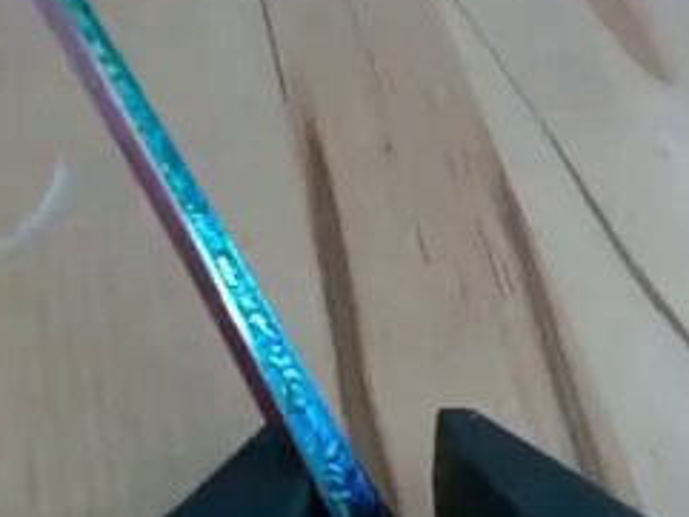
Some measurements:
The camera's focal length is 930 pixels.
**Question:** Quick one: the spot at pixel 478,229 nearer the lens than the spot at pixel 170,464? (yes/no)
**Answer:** No

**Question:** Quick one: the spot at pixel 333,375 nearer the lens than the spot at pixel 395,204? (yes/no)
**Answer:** Yes

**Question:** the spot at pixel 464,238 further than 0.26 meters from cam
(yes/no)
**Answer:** No

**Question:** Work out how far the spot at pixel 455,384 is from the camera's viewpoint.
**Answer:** I'd estimate 0.133 meters.

